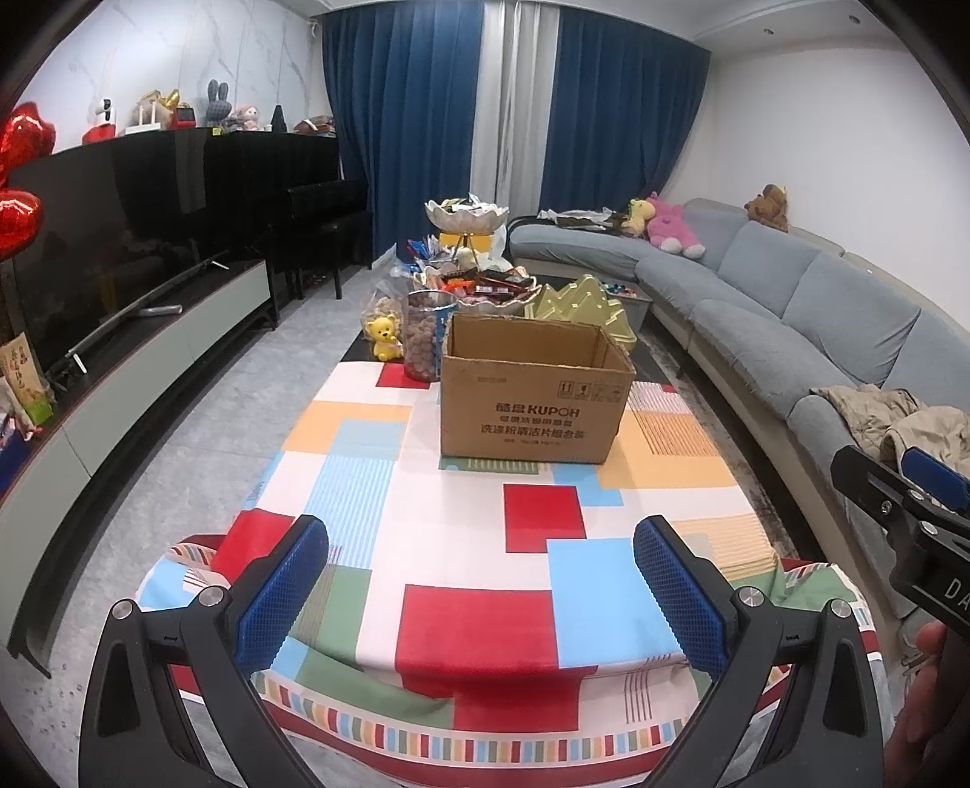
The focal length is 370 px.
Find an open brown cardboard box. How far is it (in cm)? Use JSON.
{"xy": [533, 394], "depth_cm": 43.5}
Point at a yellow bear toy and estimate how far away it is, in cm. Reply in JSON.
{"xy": [385, 336], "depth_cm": 67.9}
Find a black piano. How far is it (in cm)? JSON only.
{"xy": [283, 162], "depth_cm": 160.9}
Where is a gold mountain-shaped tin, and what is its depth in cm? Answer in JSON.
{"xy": [582, 303], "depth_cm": 61.6}
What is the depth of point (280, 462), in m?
0.468
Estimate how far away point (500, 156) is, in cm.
226.4
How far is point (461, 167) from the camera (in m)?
2.295
